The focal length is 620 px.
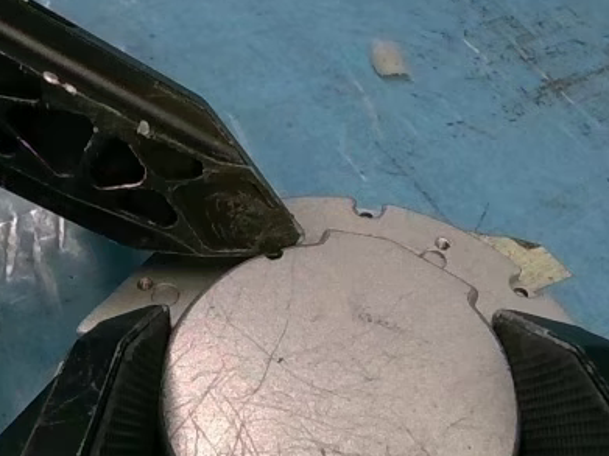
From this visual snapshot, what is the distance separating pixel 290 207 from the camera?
12.2 cm

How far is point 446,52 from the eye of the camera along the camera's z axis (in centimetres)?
22.7

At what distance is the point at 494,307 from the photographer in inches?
4.25

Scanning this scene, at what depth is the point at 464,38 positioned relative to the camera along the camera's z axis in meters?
0.234

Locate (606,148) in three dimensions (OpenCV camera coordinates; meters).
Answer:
(0.095, -0.025, 0.203)

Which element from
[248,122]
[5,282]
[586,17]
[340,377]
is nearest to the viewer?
[340,377]

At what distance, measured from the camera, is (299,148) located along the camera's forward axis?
0.187 m

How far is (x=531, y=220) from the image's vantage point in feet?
0.588

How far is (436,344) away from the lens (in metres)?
0.095

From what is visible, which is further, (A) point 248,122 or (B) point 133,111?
(A) point 248,122

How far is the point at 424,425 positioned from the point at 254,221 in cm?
4.3

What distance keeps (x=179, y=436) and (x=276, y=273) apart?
32mm

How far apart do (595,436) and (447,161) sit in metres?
0.126

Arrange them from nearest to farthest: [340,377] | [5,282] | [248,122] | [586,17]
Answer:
[340,377] < [5,282] < [248,122] < [586,17]

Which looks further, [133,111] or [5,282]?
[5,282]

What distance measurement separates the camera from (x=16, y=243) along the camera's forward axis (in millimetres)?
151

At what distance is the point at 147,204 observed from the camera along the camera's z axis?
10.3cm

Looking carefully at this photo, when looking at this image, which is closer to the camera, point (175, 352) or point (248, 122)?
point (175, 352)

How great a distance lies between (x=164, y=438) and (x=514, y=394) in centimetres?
5.1

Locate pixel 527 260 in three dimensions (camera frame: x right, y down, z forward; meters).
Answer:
(0.060, 0.009, 0.169)

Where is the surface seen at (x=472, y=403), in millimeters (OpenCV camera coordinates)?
(24, 25, 89)

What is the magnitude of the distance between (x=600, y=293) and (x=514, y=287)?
0.066m
